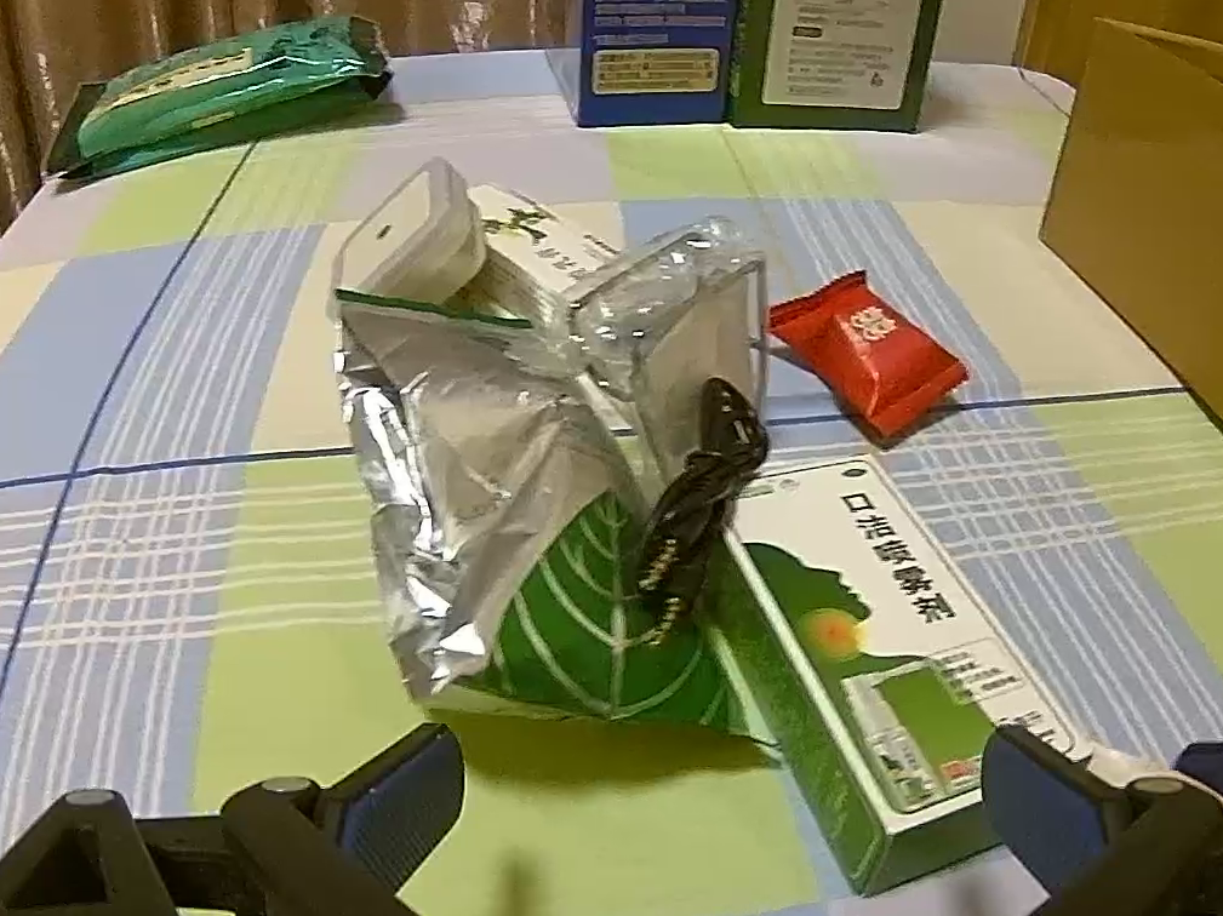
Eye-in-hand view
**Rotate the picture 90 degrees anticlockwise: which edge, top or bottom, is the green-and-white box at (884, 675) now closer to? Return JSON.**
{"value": "top"}

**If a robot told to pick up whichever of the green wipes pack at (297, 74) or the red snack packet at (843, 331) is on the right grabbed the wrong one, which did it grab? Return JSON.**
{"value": "the green wipes pack"}

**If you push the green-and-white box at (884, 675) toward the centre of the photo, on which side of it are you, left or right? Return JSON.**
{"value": "right"}

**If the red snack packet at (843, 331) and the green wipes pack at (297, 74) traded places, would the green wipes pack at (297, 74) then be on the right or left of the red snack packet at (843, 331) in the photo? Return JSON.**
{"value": "right"}

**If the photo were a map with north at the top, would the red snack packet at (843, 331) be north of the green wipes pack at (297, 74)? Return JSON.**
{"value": "no"}

